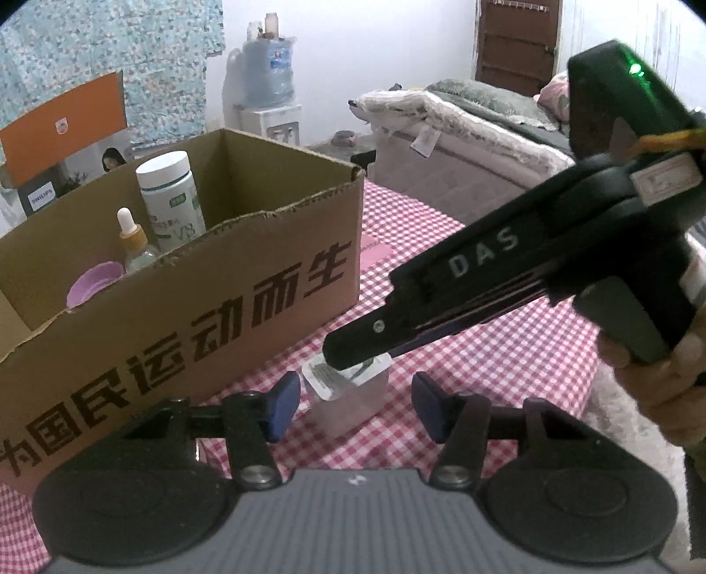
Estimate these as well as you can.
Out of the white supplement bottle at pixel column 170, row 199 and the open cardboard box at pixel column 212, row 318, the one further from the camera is the white supplement bottle.
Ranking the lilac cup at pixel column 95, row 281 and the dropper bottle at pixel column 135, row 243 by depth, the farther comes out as the lilac cup.
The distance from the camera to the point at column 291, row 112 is 60.3 in.
